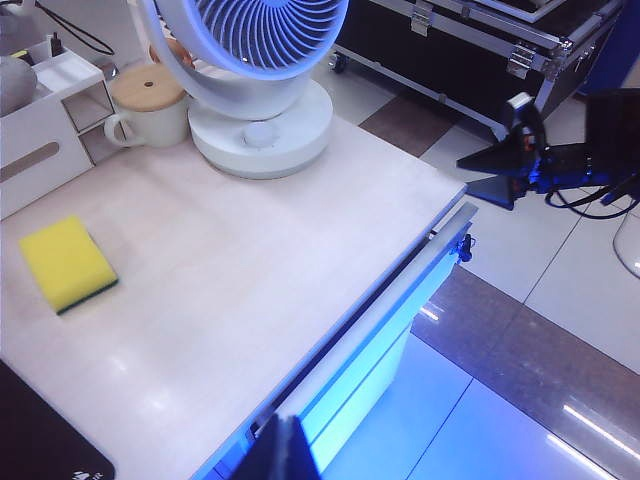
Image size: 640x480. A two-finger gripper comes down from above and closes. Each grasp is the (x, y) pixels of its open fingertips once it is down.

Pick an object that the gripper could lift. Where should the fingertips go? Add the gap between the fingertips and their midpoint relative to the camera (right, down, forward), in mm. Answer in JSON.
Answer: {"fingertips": [[30, 287], [108, 247]], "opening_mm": 89, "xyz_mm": [-294, 29, 520]}

